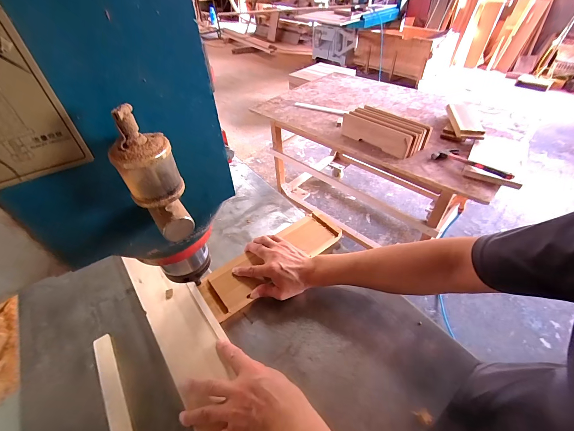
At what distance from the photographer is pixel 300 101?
155.7cm

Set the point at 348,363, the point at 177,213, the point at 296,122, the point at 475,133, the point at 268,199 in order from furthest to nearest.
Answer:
the point at 296,122 → the point at 475,133 → the point at 268,199 → the point at 348,363 → the point at 177,213

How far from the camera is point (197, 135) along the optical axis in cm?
26.2

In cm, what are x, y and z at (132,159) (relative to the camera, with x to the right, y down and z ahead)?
(-10.7, -3.9, 18.3)

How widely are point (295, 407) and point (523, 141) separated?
4.501 ft

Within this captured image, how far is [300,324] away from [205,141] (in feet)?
1.177

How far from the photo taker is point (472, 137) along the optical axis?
1.089 meters

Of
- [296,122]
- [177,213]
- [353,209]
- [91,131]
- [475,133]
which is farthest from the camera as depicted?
[353,209]

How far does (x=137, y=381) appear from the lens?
0.414 meters

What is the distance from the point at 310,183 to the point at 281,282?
1810mm

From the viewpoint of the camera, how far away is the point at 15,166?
18.7cm

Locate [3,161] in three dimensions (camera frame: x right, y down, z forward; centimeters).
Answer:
(-19.6, -3.7, 18.2)

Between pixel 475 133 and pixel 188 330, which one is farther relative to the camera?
pixel 475 133

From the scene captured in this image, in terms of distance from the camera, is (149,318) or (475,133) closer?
(149,318)

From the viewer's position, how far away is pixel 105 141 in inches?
8.36

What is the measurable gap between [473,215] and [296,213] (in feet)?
5.869

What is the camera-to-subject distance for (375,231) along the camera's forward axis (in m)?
1.851

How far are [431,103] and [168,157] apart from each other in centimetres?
161.9

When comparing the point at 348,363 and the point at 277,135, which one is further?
the point at 277,135

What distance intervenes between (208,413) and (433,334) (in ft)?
1.236

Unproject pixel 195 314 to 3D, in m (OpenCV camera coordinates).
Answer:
(-0.161, 0.175, 0.463)

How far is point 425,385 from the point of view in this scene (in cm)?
39.8

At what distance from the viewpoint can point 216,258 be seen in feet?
1.999
